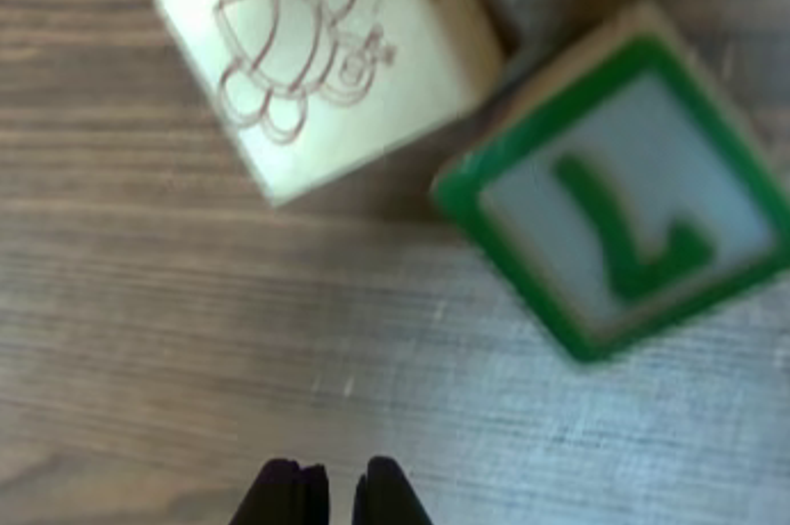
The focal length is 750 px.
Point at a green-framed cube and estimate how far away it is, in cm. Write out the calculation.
Pixel: (629, 181)
Edges: (514, 291), (739, 115)
Apparent size = √((739 - 514)² + (291 - 115)²) = 286 px
Physical size ≈ 2.9 cm
Distance = focal length × physical size / apparent size = 750 × 2.9 / 286 = 7.6 cm
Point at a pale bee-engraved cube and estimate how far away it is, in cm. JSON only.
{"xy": [329, 30], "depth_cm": 8.3}
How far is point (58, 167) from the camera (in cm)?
14.3
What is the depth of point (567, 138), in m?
0.08
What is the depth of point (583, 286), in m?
0.08
